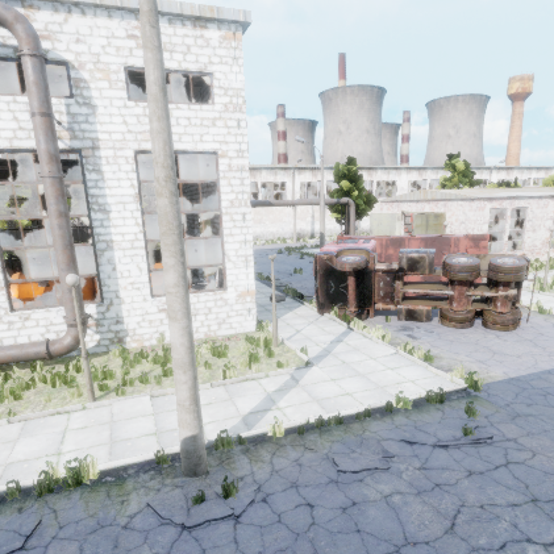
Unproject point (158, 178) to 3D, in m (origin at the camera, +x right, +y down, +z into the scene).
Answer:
(-1.88, -1.53, 6.96)

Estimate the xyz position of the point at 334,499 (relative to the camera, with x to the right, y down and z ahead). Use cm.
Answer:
(102, 390, 698)

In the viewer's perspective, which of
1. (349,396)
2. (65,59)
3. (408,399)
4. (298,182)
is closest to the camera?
(408,399)

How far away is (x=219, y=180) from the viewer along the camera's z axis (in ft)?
52.8

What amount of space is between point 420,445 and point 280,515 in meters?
3.52

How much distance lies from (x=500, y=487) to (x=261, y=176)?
178ft

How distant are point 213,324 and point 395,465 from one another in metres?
10.1

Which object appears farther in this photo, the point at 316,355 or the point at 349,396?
the point at 316,355

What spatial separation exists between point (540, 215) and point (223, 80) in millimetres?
26460

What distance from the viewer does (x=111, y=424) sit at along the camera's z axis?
32.7 ft

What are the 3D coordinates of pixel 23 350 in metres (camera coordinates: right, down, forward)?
(-8.03, 2.39, 13.36)

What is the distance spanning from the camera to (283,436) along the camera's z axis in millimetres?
9094

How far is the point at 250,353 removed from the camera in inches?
539

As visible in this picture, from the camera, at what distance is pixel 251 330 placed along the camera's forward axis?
56.4ft

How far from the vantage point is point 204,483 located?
24.7ft

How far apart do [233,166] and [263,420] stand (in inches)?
385

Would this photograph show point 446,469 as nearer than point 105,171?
Yes

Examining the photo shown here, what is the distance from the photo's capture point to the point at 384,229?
37.9m

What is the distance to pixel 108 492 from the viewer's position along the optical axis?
7433 millimetres

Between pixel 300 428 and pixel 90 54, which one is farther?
pixel 90 54

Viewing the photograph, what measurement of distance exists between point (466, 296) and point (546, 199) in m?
20.0

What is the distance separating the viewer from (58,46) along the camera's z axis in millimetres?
13790

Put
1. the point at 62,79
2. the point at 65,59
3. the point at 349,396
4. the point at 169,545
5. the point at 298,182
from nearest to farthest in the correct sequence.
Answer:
the point at 169,545, the point at 349,396, the point at 65,59, the point at 62,79, the point at 298,182
